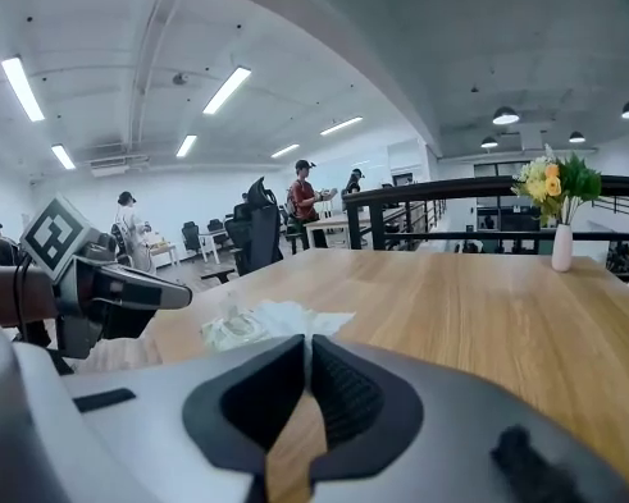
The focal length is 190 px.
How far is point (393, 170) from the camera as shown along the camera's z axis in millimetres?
4905

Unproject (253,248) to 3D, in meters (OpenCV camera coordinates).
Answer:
(-0.426, -0.016, 1.304)

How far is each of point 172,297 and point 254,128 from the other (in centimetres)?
611.3

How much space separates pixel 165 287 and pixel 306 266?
0.591 meters

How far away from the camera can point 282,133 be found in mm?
5494

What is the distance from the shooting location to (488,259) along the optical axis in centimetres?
49.9

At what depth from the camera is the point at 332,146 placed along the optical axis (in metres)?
5.390

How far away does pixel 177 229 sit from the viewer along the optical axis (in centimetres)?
487.3

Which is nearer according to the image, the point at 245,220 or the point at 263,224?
the point at 263,224

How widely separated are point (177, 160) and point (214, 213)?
6.436 ft

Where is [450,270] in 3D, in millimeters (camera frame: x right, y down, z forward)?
(389, 58, 493)

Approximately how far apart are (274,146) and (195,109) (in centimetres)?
296.3

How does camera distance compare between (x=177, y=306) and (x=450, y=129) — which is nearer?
(x=177, y=306)

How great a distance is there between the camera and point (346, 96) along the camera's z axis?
408.1 cm

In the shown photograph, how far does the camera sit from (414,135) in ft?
13.771

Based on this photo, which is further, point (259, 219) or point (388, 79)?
point (388, 79)

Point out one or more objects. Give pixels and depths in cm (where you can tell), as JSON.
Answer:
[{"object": "wipe", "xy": [302, 323]}, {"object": "pack", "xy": [226, 328], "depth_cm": 27.9}]

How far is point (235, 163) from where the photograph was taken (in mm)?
5715
